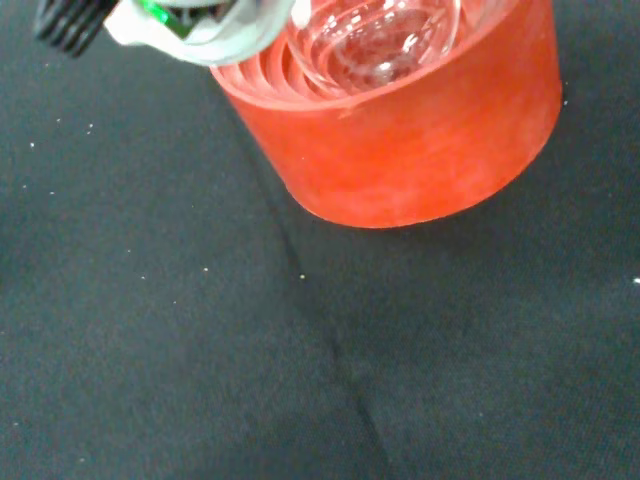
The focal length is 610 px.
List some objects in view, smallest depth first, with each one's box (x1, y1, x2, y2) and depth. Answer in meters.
1. red plastic container: [212, 0, 562, 228]; 0.152 m
2. clear glass bowl: [286, 0, 464, 94]; 0.174 m

